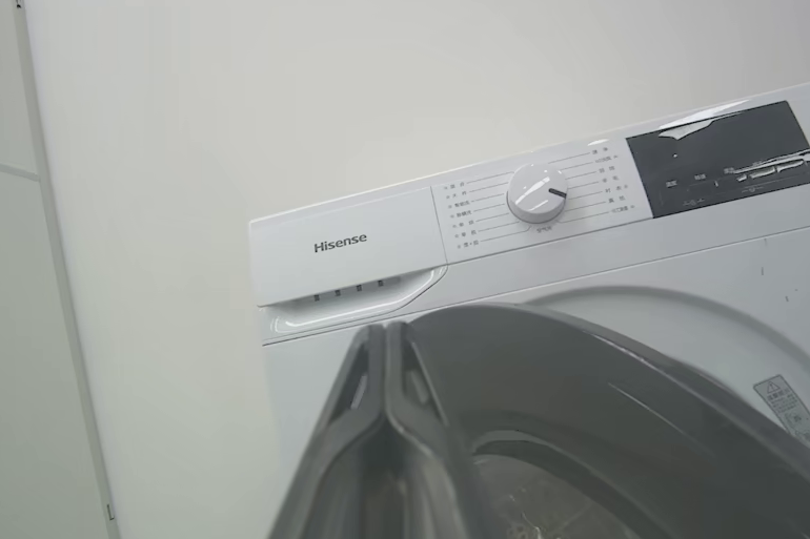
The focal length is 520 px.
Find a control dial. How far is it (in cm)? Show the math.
Position in the image: (537, 189)
Opposite edges: (510, 179), (563, 206)
Apparent size = sqrt((563 - 510)^2 + (206 - 179)^2) = 59 px
Real size ≈ 5.7 cm
Distance = focal length * real size / apparent size = 520 * 5.7 / 59 = 50.2 cm
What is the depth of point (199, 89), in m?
1.211
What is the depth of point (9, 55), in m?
1.203
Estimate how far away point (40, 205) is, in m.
1.204
